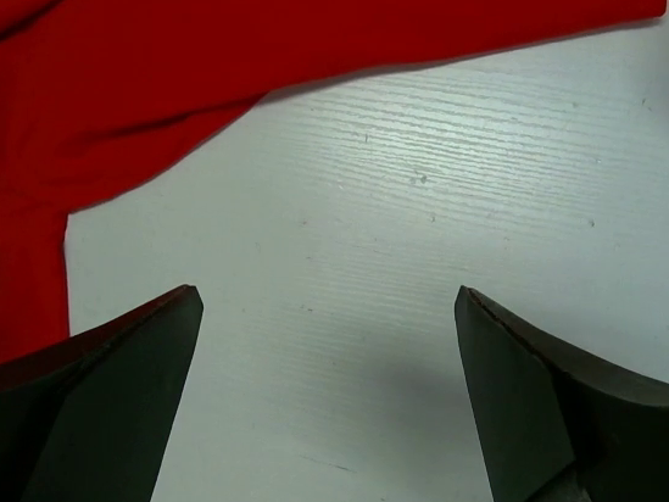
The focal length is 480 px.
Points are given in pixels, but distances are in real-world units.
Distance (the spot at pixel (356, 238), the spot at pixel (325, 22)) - 12.5 cm
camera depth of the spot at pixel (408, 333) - 27.4 cm
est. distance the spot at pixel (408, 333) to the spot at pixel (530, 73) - 15.6 cm
